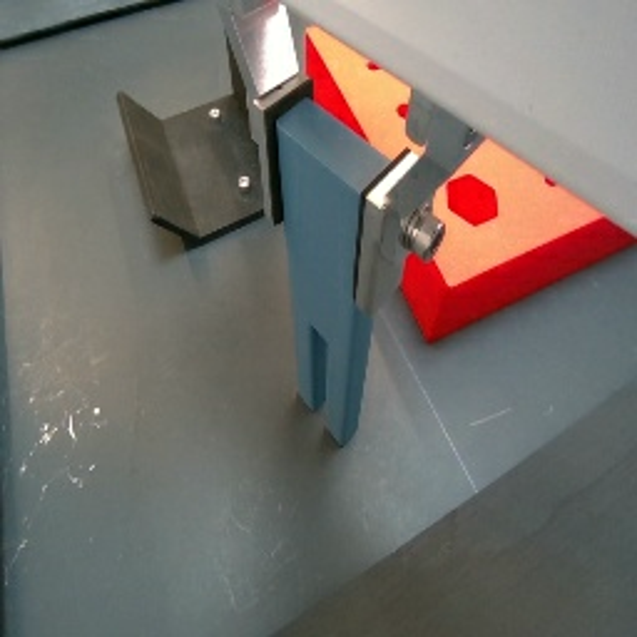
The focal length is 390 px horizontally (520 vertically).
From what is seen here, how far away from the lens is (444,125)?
0.099 metres

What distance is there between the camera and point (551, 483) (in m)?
0.202

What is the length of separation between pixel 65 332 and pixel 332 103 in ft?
0.795

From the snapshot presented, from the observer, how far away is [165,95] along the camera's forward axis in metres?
0.378

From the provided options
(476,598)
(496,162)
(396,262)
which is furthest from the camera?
(496,162)

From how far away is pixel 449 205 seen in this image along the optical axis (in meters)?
0.268

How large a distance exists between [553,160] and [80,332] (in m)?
0.287

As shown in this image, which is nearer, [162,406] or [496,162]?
[162,406]

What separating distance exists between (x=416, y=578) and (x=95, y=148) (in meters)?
0.360

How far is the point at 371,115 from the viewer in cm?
28.7

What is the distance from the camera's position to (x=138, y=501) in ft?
0.725

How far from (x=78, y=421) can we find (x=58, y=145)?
21.5cm

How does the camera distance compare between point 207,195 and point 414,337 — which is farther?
point 207,195

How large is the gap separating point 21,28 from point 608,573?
58.8 cm

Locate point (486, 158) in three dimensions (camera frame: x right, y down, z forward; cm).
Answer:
(12.2, -8.4, 26.9)

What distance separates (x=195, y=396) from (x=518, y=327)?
223mm

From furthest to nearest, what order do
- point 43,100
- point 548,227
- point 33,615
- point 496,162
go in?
point 43,100 → point 496,162 → point 548,227 → point 33,615

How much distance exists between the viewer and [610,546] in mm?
163

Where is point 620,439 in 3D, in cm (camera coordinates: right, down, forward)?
(16.9, 5.0, 21.0)

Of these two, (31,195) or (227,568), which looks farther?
(31,195)

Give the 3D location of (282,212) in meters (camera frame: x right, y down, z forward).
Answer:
(-0.012, -0.032, 0.158)

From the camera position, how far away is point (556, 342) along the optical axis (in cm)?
26.5

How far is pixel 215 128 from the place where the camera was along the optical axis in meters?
0.347
